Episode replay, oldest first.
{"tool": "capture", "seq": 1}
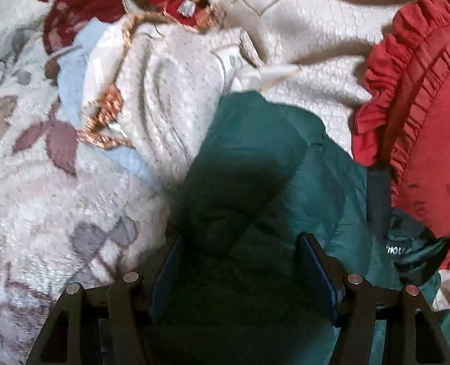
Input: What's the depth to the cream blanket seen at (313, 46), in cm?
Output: 17.4
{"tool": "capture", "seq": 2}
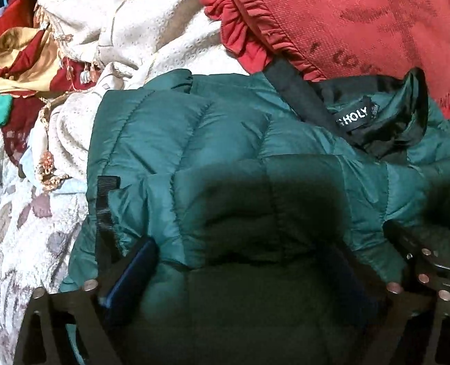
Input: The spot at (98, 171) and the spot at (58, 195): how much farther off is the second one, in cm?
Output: 4.7
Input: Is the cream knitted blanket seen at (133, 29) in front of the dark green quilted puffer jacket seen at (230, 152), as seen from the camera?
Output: no
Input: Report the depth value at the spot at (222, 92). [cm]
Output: 16.5
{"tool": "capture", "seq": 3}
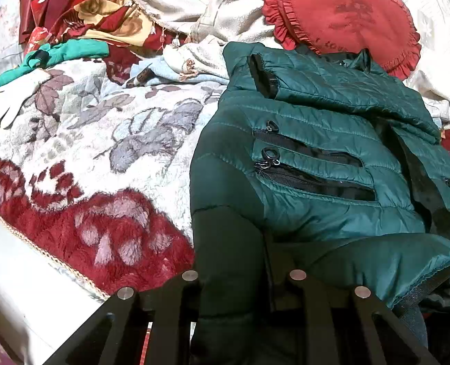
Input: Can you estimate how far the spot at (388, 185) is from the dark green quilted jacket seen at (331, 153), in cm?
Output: 6.2
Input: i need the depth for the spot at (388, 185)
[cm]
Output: 14.8
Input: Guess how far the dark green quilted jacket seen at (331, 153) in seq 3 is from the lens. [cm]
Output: 17.2
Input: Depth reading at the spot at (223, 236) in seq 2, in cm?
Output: 9.3
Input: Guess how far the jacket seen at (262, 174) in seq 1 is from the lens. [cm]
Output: 11.4
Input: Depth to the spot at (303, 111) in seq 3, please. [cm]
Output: 21.5
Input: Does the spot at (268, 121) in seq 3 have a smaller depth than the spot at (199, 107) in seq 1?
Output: no
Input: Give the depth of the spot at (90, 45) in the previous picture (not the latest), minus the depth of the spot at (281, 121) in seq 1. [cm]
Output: 10.9
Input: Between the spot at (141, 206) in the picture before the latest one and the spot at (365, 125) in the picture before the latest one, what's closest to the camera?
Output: spot at (141, 206) in the picture before the latest one
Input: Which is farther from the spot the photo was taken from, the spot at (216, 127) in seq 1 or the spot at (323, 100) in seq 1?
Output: spot at (323, 100) in seq 1
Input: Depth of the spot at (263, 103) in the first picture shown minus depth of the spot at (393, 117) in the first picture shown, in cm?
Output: -2.3
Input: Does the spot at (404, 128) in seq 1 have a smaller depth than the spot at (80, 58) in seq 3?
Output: yes
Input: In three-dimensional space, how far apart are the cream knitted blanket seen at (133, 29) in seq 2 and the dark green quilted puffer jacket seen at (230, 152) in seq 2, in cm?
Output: 21.9
